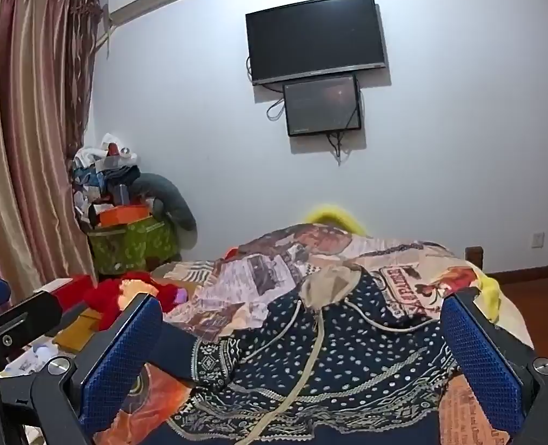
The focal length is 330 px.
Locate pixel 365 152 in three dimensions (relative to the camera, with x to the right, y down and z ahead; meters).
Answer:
(0.489, -0.375, 1.700)

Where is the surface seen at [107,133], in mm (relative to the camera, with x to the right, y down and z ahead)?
(-1245, -630, 2180)

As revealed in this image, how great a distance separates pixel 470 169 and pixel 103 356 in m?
1.855

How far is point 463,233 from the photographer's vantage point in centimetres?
164.4

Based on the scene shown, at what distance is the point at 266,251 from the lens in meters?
1.093

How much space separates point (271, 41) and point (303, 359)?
1.625 meters

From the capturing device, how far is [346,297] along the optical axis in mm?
685

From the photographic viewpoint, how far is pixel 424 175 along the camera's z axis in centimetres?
163.3

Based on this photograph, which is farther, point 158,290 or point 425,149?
point 425,149

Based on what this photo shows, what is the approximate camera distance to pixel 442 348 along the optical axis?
468mm

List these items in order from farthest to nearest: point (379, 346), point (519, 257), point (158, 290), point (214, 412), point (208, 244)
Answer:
1. point (208, 244)
2. point (519, 257)
3. point (158, 290)
4. point (379, 346)
5. point (214, 412)

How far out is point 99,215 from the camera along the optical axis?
1756 mm

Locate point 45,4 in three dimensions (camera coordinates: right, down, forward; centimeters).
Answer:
(-166.5, -146.4, 153.4)

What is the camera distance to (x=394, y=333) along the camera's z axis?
57.9cm

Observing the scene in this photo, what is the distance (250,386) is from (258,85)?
1633 mm

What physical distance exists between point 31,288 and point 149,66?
1.593 metres

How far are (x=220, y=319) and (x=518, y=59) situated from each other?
6.209 ft

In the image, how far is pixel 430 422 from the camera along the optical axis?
30.4 centimetres

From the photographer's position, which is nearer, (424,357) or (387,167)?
(424,357)

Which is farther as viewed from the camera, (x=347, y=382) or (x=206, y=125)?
(x=206, y=125)

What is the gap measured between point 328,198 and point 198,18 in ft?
4.597

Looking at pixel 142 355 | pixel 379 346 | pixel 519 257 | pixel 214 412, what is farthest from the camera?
pixel 519 257

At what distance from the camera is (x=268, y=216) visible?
6.466ft
